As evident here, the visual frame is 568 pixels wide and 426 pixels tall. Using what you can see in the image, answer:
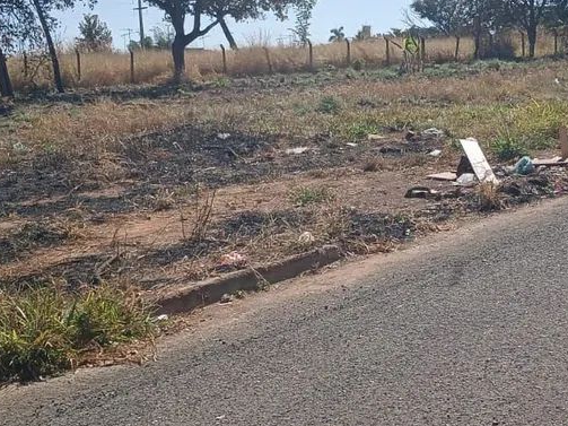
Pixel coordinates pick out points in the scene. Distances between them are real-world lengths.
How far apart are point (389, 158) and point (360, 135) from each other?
2632 mm

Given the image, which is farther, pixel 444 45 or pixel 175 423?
pixel 444 45

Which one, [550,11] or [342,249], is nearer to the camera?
[342,249]

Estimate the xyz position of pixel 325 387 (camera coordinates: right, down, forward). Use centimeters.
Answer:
(21, 86, 506)

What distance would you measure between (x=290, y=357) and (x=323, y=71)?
38.7 metres

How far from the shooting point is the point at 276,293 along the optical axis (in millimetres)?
7203

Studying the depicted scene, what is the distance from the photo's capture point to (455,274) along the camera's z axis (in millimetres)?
7199

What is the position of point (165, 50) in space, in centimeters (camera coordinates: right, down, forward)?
(-587, -810, 5052)

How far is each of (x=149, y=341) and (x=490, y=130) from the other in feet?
32.9

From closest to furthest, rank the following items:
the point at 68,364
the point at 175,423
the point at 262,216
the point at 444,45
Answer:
the point at 175,423, the point at 68,364, the point at 262,216, the point at 444,45

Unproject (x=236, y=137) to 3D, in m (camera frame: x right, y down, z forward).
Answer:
(-0.74, -1.20, 16.00)

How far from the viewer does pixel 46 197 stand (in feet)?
37.6

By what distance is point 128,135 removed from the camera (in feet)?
53.0

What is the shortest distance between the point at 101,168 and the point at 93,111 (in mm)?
8011

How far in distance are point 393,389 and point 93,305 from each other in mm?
2101

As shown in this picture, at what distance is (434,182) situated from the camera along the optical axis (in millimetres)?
11349

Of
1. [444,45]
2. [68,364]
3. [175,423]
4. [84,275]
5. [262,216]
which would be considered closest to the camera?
[175,423]

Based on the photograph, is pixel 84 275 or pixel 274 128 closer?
pixel 84 275

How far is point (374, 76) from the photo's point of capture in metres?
37.8

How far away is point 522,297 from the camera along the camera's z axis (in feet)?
20.8

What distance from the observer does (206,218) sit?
874 cm

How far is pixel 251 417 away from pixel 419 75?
31.5m

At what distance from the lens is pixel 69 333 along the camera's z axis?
5.93 m
